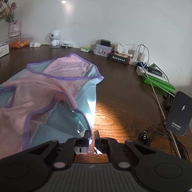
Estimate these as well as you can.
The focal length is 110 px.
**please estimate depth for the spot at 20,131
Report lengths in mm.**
125

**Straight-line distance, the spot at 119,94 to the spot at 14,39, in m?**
0.923

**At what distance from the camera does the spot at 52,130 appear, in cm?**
14.1

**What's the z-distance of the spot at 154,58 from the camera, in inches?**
23.0

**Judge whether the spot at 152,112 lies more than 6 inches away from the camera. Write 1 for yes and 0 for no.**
1

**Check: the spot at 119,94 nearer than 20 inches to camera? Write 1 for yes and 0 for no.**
1

